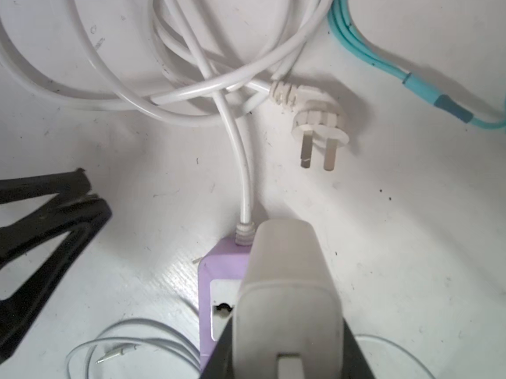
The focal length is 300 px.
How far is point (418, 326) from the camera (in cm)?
19.1
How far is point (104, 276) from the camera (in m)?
0.211
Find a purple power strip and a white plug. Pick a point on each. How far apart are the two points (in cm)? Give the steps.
Purple power strip: at (225, 261), depth ≈ 17.1 cm
White plug: at (318, 128), depth ≈ 16.7 cm
Difference in the image plane ≈ 9.0 cm
Depth difference = 17.1 - 16.7 = 0.4 cm
Total distance = sqrt(difference in the image plane^2 + depth difference^2) = sqrt(9.0^2 + 0.4^2) = 9.0 cm
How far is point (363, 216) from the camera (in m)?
0.193
